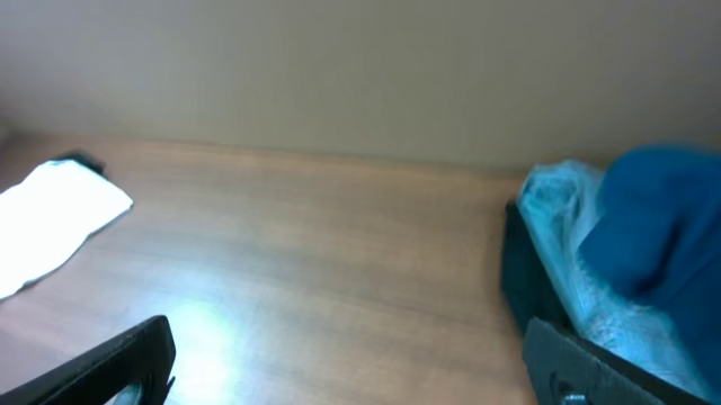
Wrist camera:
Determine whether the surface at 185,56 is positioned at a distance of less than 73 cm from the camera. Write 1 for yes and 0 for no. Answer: 1
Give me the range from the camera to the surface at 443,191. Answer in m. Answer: Estimated at 0.513 m.
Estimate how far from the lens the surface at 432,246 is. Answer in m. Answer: Depth: 0.458 m.
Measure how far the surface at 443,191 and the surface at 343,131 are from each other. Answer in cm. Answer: Best guess: 17.1 cm.
